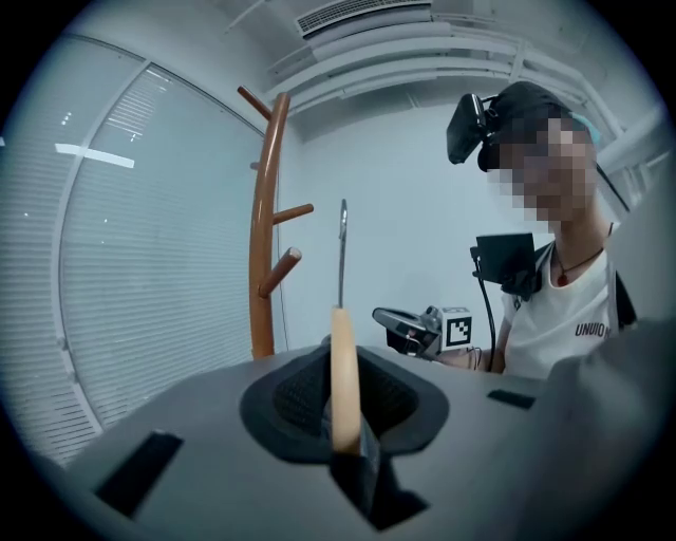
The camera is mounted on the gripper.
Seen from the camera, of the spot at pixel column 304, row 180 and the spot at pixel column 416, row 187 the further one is the spot at pixel column 304, row 180.
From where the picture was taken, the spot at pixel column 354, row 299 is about 41.5in away.
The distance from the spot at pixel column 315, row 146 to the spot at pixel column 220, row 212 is 44.6in.
